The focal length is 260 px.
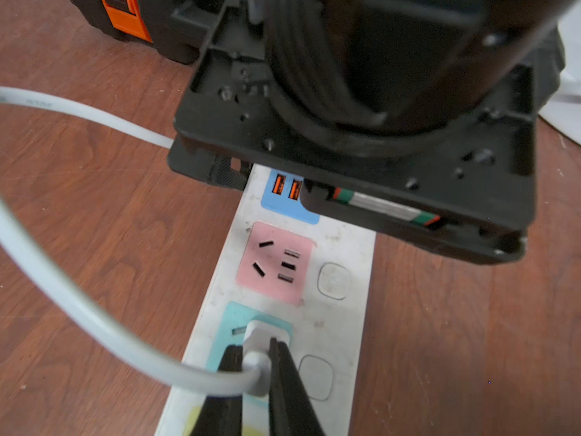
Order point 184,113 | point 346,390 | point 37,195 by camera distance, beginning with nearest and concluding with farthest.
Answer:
point 184,113, point 346,390, point 37,195

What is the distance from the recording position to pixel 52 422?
0.124 meters

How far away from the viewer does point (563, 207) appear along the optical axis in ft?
0.685

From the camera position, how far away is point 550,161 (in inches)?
8.81

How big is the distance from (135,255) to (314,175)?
13.9 centimetres

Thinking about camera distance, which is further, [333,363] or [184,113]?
[333,363]

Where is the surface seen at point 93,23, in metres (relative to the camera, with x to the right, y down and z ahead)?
(-0.172, -0.159, 0.209)

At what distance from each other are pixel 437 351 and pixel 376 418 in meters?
0.049

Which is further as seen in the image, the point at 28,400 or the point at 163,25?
the point at 163,25

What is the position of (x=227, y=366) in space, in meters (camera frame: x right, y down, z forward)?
(-0.020, 0.042, 0.080)

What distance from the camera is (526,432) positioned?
15.2 cm

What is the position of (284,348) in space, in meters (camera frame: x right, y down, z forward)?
(-0.003, 0.040, 0.090)

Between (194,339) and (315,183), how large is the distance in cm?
9.5

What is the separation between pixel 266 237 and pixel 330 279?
3.9 centimetres

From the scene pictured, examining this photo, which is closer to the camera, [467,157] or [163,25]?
[467,157]

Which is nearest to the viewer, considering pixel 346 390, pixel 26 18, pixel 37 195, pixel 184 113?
pixel 184 113

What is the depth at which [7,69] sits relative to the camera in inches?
8.03

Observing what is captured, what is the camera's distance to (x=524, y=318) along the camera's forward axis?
0.573ft

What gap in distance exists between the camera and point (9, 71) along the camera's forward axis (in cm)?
20.4

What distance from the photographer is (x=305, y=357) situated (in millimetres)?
125

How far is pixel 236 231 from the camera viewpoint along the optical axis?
0.482 ft

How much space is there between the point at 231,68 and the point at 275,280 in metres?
0.093

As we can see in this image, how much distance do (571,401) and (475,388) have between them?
0.162 ft
